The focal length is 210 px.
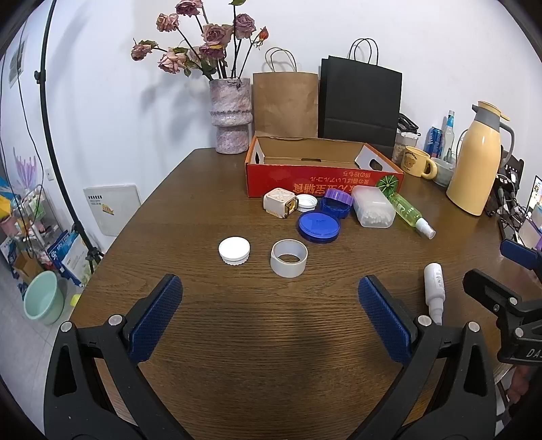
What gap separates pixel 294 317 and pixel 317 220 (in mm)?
161

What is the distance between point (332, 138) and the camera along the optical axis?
0.578m

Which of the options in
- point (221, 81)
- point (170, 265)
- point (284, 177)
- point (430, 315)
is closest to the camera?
point (430, 315)

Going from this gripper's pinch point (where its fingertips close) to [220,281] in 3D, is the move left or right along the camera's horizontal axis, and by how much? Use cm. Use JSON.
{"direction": "left", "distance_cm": 5.8}

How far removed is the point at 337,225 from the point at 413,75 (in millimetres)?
717

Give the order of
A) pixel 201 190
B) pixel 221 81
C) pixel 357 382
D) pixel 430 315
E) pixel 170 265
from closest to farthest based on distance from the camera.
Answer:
pixel 357 382 < pixel 430 315 < pixel 170 265 < pixel 201 190 < pixel 221 81

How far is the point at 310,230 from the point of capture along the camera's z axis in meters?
0.299

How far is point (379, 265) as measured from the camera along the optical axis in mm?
256

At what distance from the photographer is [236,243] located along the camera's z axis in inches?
10.69

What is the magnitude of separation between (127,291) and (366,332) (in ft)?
0.943

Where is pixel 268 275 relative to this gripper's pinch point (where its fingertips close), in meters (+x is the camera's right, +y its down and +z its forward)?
(0.000, 0.039, 0.117)

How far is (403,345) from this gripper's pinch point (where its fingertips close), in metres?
0.093

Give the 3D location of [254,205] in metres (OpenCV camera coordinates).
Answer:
(-0.026, -0.017, 0.378)

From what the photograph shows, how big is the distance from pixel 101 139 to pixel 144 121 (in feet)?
0.901

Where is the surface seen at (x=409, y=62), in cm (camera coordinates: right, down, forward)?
(51.5, -56.2, 47.8)

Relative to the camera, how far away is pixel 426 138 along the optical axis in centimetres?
64.2

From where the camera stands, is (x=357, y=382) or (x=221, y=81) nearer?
(x=357, y=382)

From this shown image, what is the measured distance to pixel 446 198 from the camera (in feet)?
1.420

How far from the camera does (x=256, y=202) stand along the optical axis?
389 mm

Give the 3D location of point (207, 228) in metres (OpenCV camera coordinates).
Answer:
(-0.098, 0.022, 0.321)

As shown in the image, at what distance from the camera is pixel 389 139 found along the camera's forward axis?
0.560m

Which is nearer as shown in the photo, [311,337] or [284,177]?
[311,337]

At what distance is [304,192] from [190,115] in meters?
0.529

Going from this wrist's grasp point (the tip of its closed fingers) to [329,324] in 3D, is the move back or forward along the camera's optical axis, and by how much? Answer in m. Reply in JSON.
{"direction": "forward", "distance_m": 0.060}

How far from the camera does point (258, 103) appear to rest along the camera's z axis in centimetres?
58.7

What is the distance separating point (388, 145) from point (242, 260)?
59.5 centimetres

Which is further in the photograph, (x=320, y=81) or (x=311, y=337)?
(x=320, y=81)
